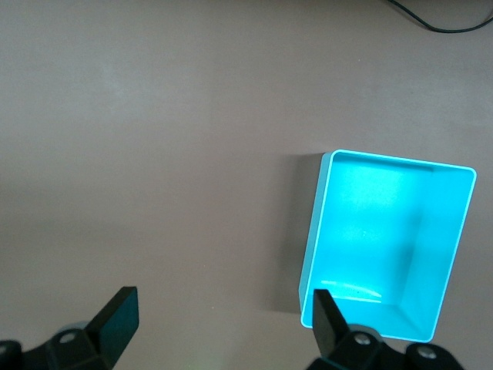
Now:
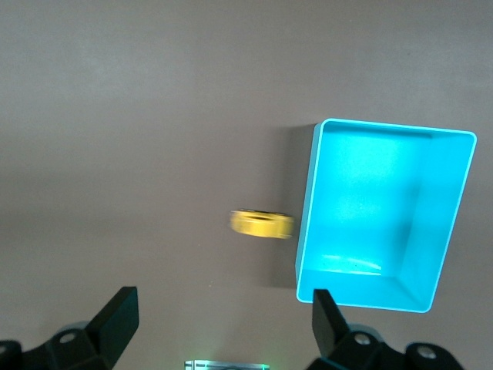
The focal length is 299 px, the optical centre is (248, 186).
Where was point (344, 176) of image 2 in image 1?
[349, 204]
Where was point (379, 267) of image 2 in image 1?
[379, 295]
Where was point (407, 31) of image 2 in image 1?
[411, 72]
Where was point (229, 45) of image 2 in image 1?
[245, 76]
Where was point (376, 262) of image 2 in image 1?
[377, 290]
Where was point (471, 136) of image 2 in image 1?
[471, 172]
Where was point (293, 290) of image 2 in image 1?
[297, 315]
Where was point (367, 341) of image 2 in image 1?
on the gripper
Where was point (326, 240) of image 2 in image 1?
[329, 266]
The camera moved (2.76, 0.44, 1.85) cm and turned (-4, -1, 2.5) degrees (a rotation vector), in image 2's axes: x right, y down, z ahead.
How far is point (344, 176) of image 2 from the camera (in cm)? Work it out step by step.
In image 1: (349, 204)
Lens distortion: small
Corrected for the turn = (349, 204) rotated by (4, 1, -2.5) degrees = (355, 179)
Shift in x = 355 - 344 = 11 px
Pixels from centre = 355 - 248 = 107 px
Depth = (focal length * move right - pixels from centre * move ahead) / shift = (299 * 2.76 - 107 * 1.85) / 11 = (825.24 - 197.95) / 11 = 627.29 / 11 = 57.0 cm
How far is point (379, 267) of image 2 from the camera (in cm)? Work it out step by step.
In image 1: (379, 295)
Lens distortion: small
Corrected for the turn = (379, 295) rotated by (4, 1, -2.5) degrees = (386, 267)
Shift in x = 386 - 379 = 7 px, too small to triangulate
Depth by eye: about 61.7 cm
